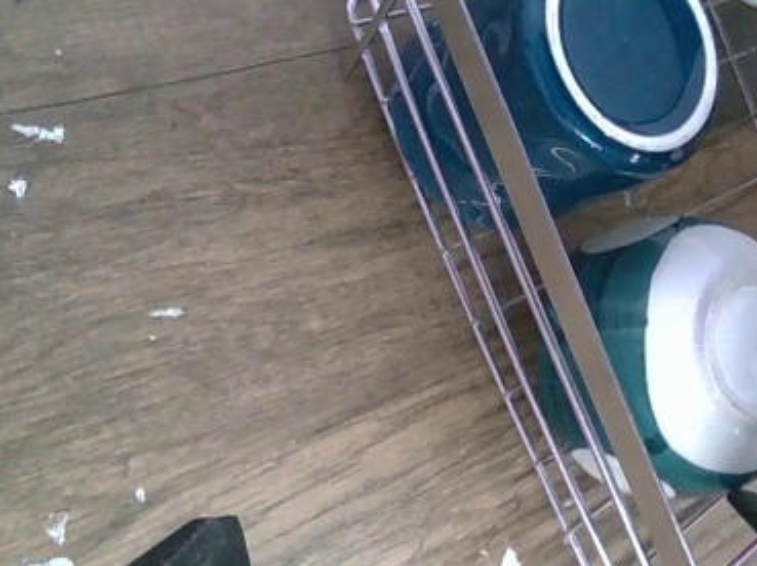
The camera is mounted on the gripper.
(1) In the camera view, which way is the upturned cream-white bowl at (708,355) from the dark blue mug at (585,68): left or right? Format: JSON
Solution: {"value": "right"}
(2) Is the upturned cream-white bowl at (708,355) down or up from the dark blue mug at (585,68) as it appears in the image? Format: JSON
Solution: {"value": "down"}
